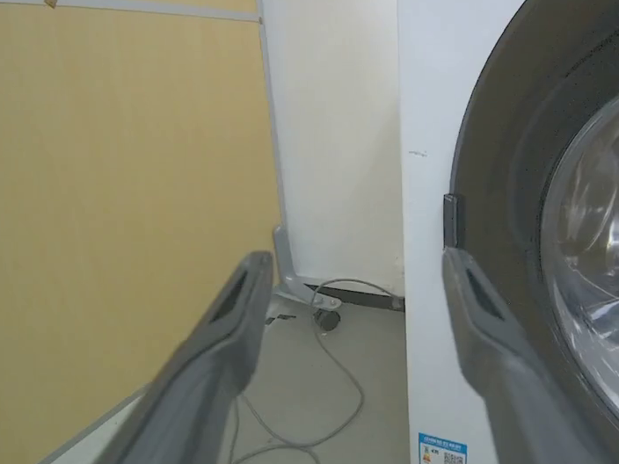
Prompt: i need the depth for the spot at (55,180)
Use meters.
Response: 0.707 m

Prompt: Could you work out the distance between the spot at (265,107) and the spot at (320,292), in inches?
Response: 21.2 in

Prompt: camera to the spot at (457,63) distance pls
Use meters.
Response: 0.394 m

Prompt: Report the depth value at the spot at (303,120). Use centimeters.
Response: 109.8 cm

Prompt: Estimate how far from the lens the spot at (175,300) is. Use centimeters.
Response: 94.0 cm

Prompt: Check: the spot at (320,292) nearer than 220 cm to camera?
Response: yes

